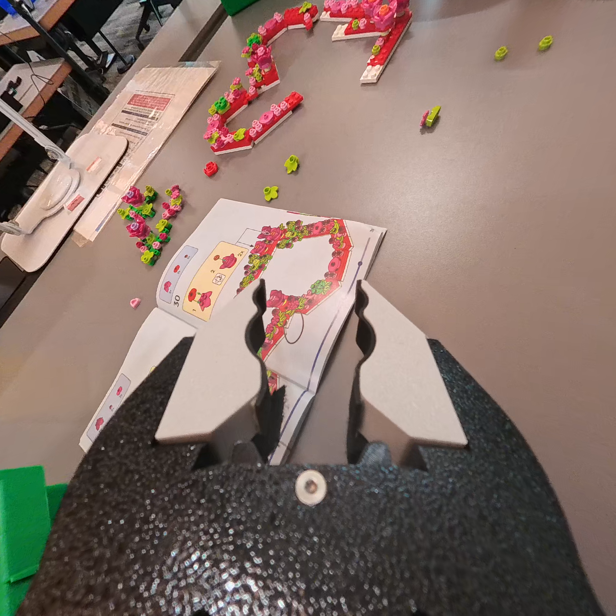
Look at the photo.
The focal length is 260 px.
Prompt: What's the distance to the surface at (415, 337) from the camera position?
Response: Somewhere near 0.093 m.

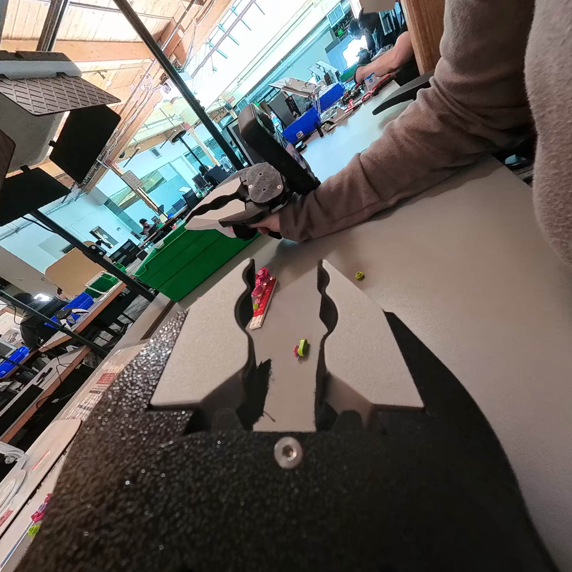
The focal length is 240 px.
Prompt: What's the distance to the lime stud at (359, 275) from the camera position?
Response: Somewhere near 0.229 m.

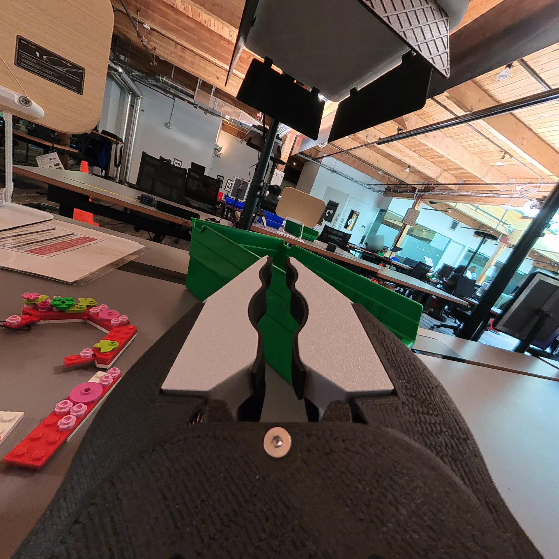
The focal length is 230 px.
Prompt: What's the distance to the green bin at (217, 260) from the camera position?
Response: Somewhere near 0.291 m.

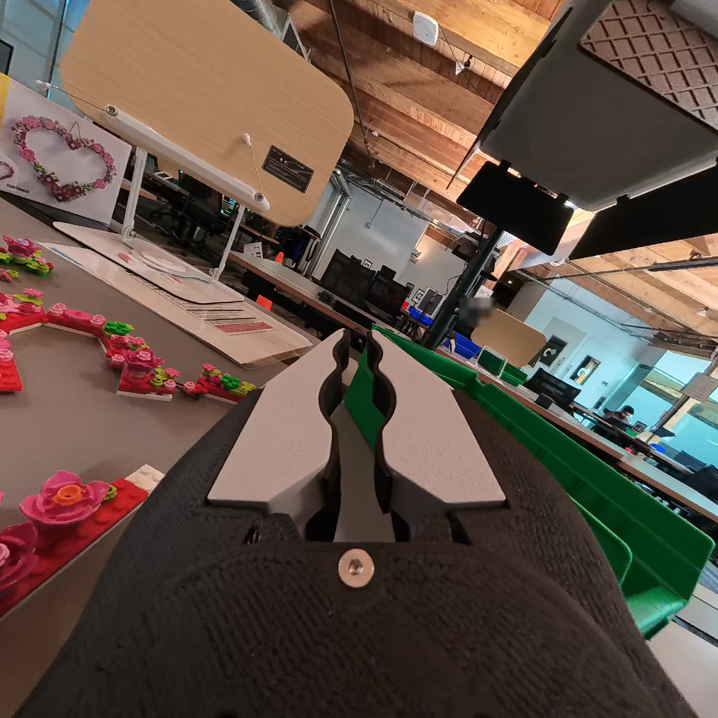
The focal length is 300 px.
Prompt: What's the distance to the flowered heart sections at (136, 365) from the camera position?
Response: Somewhere near 0.199 m.

